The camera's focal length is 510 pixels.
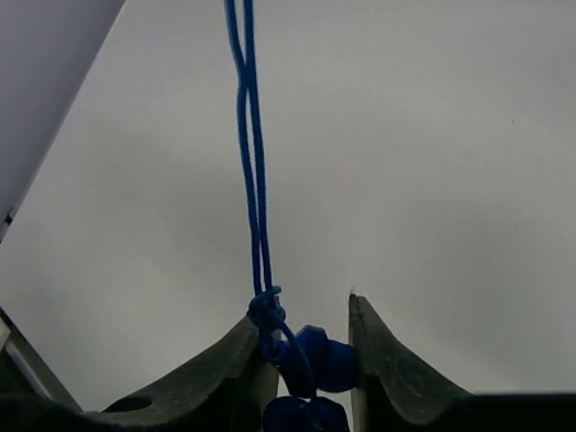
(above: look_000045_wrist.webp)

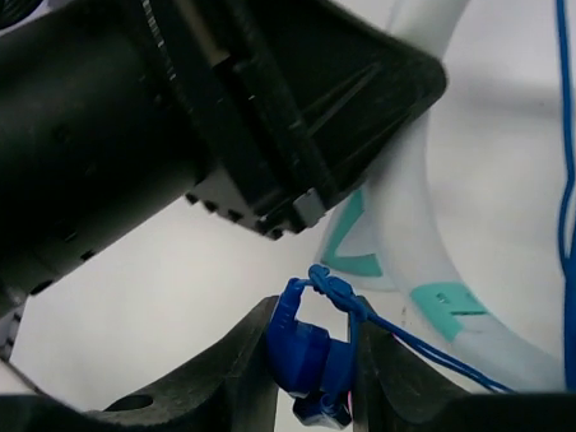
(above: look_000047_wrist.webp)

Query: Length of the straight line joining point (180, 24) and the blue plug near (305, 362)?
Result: 8.3 cm
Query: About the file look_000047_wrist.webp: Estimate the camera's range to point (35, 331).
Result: 54.2 cm
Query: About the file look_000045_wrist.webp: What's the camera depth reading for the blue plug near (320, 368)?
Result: 12.2 cm
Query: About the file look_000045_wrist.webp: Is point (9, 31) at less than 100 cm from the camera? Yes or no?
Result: Yes
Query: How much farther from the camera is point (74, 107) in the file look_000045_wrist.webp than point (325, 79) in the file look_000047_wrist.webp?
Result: 42.8 cm
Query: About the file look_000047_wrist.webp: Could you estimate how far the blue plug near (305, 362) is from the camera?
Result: 11.9 cm
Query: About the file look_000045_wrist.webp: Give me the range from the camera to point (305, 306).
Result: 31.4 cm
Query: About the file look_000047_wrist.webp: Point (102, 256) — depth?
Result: 49.0 cm
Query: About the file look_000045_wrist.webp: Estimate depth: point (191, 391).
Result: 8.1 cm
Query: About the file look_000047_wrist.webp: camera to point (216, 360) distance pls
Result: 9.6 cm
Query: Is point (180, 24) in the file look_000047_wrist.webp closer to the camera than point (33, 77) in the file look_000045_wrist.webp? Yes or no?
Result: Yes
